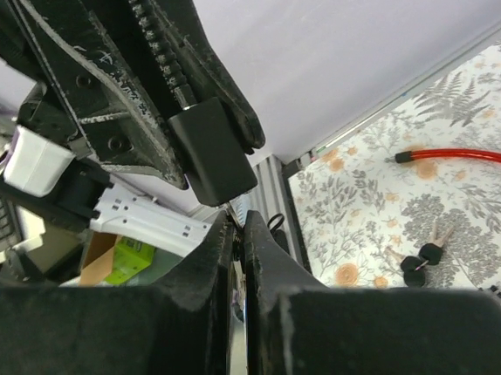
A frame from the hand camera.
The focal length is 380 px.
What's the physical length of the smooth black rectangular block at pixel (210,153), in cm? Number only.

3.1

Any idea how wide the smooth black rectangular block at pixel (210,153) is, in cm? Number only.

1.7

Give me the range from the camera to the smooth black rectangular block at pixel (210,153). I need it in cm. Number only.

11.7

